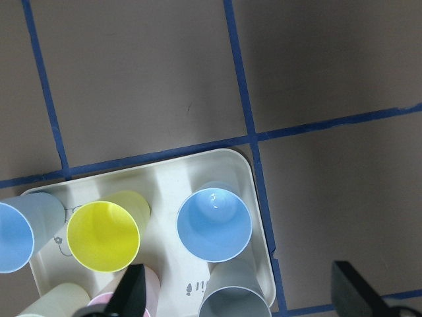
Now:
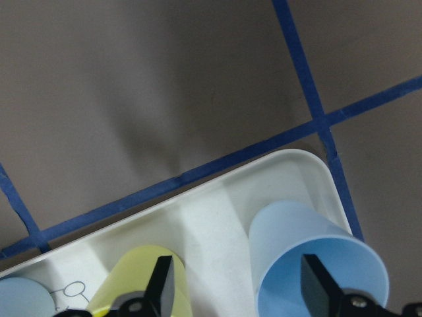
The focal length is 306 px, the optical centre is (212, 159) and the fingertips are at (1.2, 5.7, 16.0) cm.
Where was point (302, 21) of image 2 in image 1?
[250, 74]
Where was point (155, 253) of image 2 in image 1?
[133, 197]
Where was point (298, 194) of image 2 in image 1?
[231, 180]
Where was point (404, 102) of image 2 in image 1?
[307, 135]
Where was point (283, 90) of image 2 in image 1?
[232, 113]
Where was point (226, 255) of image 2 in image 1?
[178, 210]
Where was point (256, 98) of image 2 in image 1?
[215, 115]
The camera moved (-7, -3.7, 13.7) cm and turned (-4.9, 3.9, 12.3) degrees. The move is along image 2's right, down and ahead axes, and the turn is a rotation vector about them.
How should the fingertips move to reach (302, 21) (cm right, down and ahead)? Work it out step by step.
In image 1: (250, 74)
Lens distortion: small
With the camera's turn undone = (250, 74) rotated by (4.9, -3.9, -12.3) degrees = (208, 42)
Parallax in x = 208 - 302 = -94 px
Pixels from centre = 208 - 212 = -4 px
Depth = (focal length * move right - pixels from centre * move ahead) / parallax = (306 * (-7) - (-4) * 13.7) / (-94) = (-2142 - (-54.8)) / (-94) = -2087.2 / (-94) = 22.2 cm
Right of the camera = (x - centre x) * depth / focal length = (302 - 212) * 22.2 / 306 = 6.5 cm
Down from the camera = (y - centre y) * depth / focal length = (21 - 159) * 22.2 / 306 = -10.0 cm
Offset = (right, down, depth) - fingertips = (6.5, -10.0, 22.2) - (1.2, 5.7, 16.0) = (5.3, -15.7, 6.2) cm
Would the fingertips close on that exact spot? no
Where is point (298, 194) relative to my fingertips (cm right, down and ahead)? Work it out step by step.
In image 1: (231, 180)
Lens distortion: small
With the camera's turn undone = (231, 180) rotated by (4.9, -3.9, -12.3) degrees = (212, 152)
Parallax in x = 212 - 298 = -86 px
Pixels from centre = 212 - 212 = 0 px
Depth = (focal length * move right - pixels from centre * move ahead) / parallax = (306 * (-7) - 0 * 13.7) / (-86) = (-2142 - 0) / (-86) = -2142 / (-86) = 24.9 cm
Right of the camera = (x - centre x) * depth / focal length = (298 - 212) * 24.9 / 306 = 7.0 cm
Down from the camera = (y - centre y) * depth / focal length = (194 - 159) * 24.9 / 306 = 2.8 cm
Offset = (right, down, depth) - fingertips = (7.0, 2.8, 24.9) - (1.2, 5.7, 16.0) = (5.8, -2.9, 8.9) cm
Would the fingertips close on that exact spot? no
